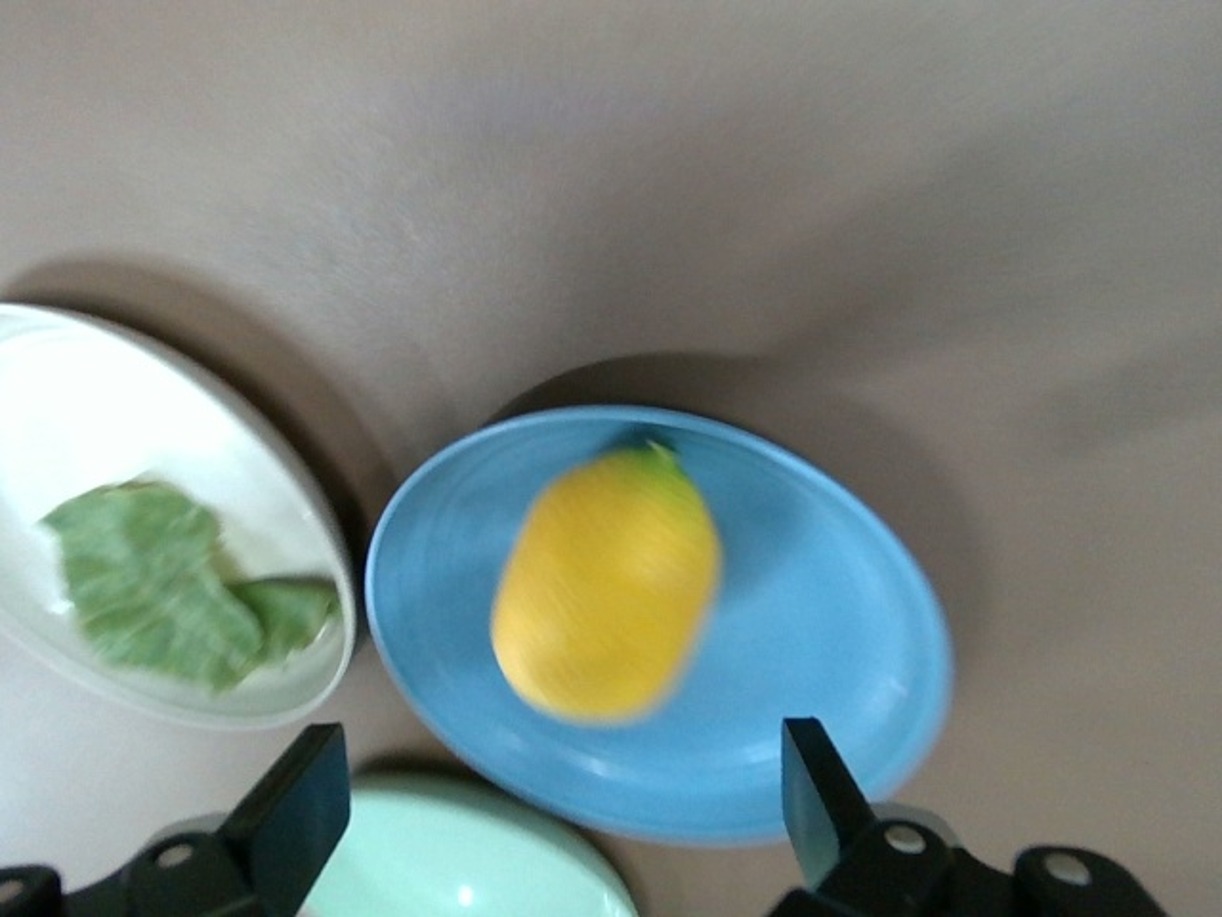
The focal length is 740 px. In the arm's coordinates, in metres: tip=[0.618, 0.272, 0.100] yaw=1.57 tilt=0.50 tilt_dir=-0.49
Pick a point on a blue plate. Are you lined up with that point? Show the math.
Blue plate: pixel (841, 652)
Where the gripper would land: (607, 617)
Error right in the image ≈ 0.068 m
Error up in the image ≈ -0.055 m
Image right, in the arm's axes = (cos(yaw), sin(yaw)) = (cos(1.57), sin(1.57)) = (0.001, 1.000)
Image up, in the arm's axes = (-sin(yaw), cos(yaw)) = (-1.000, 0.001)
Move = error right × image right + error up × image up = 0.068 × (0.001, 1.000) + (-0.055) × (-1.000, 0.001) = (0.055, 0.068) m
Target = tip + move = (0.618, 0.272) + (0.055, 0.068) = (0.673, 0.340) m
Length of the move = √(0.055² + 0.068²) = 0.087 m
Lined up (within 0.02 m)? 0.087 ≥ 0.02, so no
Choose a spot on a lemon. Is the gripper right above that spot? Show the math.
Lemon: pixel (608, 583)
Where the gripper would land: (607, 617)
Error right in the image ≈ -0.001 m
Error up in the image ≈ 0.007 m
Image right, in the arm's axes = (cos(yaw), sin(yaw)) = (cos(1.57), sin(1.57)) = (0.001, 1.000)
Image up, in the arm's axes = (-sin(yaw), cos(yaw)) = (-1.000, 0.001)
Move = error right × image right + error up × image up = -0.001 × (0.001, 1.000) + 0.007 × (-1.000, 0.001) = (-0.007, -0.001) m
Target = tip + move = (0.618, 0.272) + (-0.007, -0.001) = (0.611, 0.271) m
Length of the move = √((-0.007)² + (-0.001)²) = 0.007 m
Lined up (within 0.02 m)? 0.007 < 0.02, so yes
